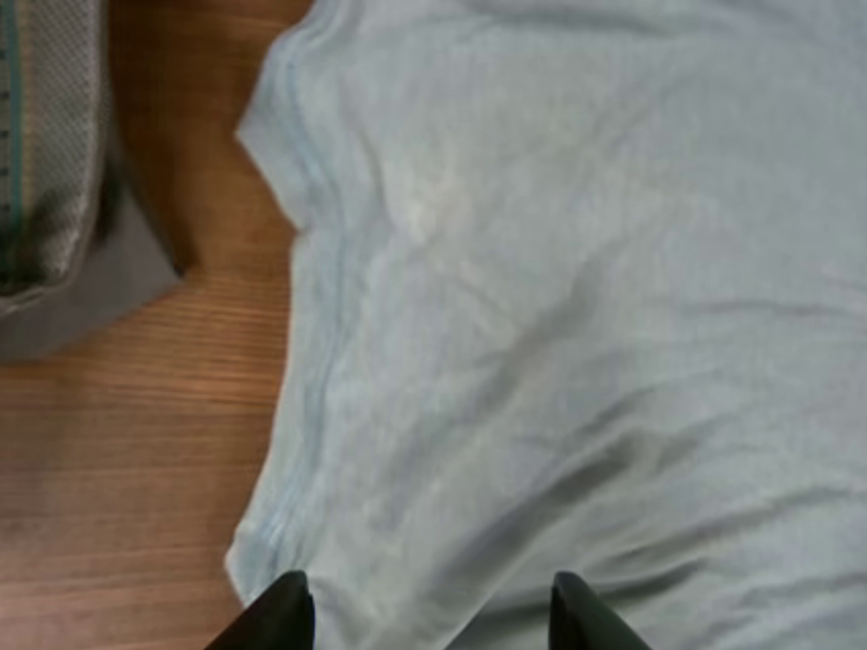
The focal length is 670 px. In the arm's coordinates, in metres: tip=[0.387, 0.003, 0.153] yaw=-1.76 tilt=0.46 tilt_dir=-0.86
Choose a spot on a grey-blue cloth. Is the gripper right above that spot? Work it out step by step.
Grey-blue cloth: at (688, 370)
Going straight down, the gripper lands at: (306, 416)
Offset right in the picture: about 0.172 m
Offset up in the picture: about 0.015 m
Picture right, in the arm's axes = (cos(yaw), sin(yaw)) = (cos(-1.76), sin(-1.76)) = (-0.188, -0.982)
Picture up, in the arm's axes = (-sin(yaw), cos(yaw)) = (0.982, -0.188)
Move = offset right * picture right + offset up * picture up = 0.172 * (-0.188, -0.982) + 0.015 * (0.982, -0.188) = (-0.018, -0.172) m
New position = tip + move = (0.387, 0.003) + (-0.018, -0.172) = (0.369, -0.169) m
Length of the move = sqrt((-0.018)^2 + (-0.172)^2) = 0.173 m
Lined up (within 0.02 m)? 0.173 >= 0.02, so no
